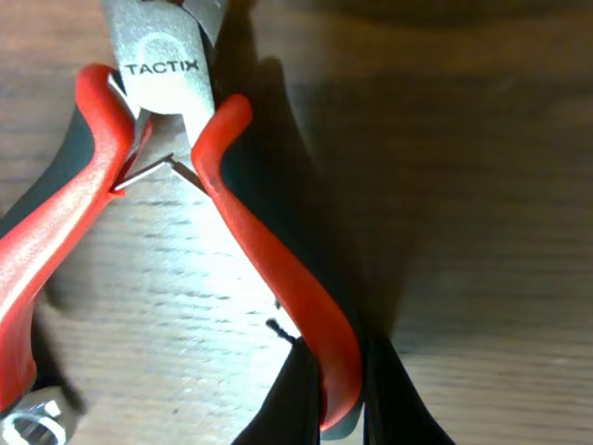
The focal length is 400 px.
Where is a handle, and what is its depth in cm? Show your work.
Location: (297, 272)
Endpoints: (215, 113), (355, 402)
Size in the image = sqrt((355 - 215)^2 + (402 - 113)^2) = 321 px
Physical size ≈ 6.2 cm
Depth = focal length * physical size / size in the image = 400 * 6.2 / 321 = 7.7 cm
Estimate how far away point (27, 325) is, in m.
0.084
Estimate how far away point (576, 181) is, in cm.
7.1
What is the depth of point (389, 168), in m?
0.073
